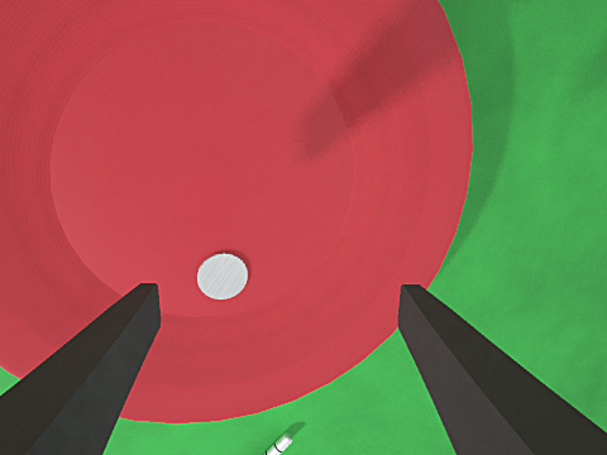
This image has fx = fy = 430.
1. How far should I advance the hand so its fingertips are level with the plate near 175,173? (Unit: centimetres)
4.9 cm.
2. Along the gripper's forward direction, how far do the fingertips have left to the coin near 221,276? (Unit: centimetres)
5.3 cm.
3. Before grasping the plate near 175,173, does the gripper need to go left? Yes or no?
Yes.
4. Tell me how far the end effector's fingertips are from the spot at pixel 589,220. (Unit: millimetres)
208 mm.
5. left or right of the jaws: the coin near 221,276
Left.
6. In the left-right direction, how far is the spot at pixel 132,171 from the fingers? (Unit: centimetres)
Left by 6.2 cm.
